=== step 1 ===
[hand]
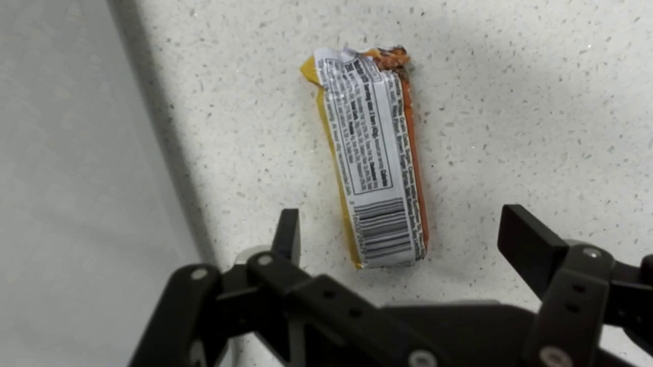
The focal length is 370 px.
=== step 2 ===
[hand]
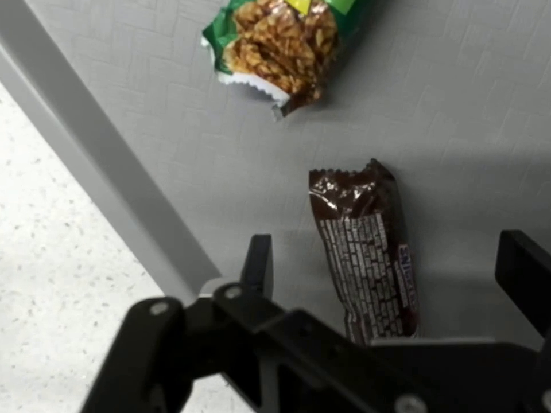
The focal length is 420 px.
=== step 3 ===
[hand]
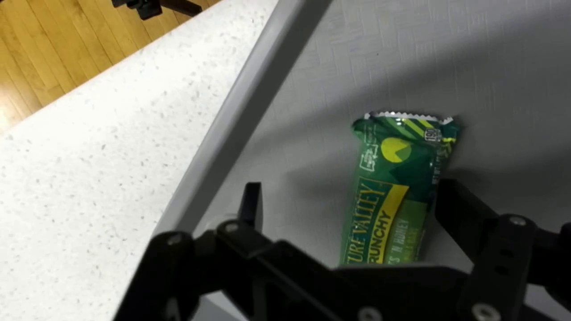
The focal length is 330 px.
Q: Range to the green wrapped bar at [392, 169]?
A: approx. 16.0 cm
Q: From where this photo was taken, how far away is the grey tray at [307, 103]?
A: approx. 18.3 cm
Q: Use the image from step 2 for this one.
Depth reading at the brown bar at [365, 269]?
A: approx. 15.6 cm
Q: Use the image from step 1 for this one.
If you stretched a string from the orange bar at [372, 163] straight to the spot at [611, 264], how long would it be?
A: approx. 9.6 cm
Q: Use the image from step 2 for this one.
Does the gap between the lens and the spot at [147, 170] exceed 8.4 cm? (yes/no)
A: yes
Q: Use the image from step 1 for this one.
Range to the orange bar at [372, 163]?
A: approx. 17.4 cm
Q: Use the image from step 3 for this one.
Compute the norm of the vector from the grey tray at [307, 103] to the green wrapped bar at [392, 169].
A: approx. 5.9 cm
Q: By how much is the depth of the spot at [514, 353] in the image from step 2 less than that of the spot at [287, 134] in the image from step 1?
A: 10.8 cm
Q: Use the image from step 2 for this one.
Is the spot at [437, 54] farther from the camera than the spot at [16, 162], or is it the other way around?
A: the spot at [16, 162]
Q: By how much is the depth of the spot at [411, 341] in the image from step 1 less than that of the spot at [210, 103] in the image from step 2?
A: 10.0 cm
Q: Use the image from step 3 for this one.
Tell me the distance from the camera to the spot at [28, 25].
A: approx. 115.8 cm
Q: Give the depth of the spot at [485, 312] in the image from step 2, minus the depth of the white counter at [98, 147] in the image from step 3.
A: -3.2 cm
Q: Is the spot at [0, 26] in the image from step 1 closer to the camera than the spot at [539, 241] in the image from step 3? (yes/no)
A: no
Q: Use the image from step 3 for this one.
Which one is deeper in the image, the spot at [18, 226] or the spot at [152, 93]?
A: the spot at [18, 226]
